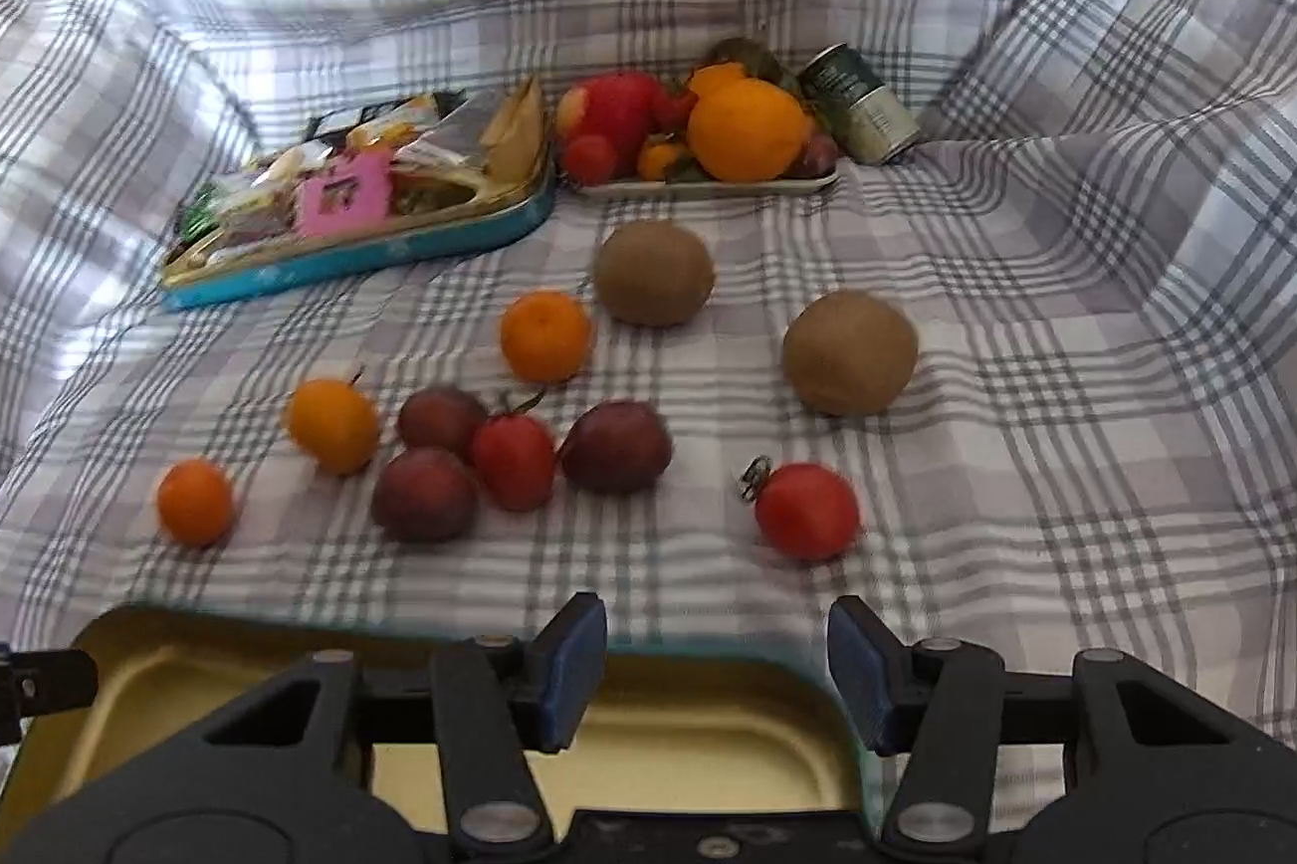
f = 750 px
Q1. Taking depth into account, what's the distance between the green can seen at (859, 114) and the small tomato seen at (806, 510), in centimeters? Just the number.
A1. 37.5

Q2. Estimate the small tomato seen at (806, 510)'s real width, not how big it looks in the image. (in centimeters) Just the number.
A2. 3.7

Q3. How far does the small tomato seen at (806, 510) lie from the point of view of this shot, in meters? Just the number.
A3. 0.249

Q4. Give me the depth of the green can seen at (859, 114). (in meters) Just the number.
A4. 0.511

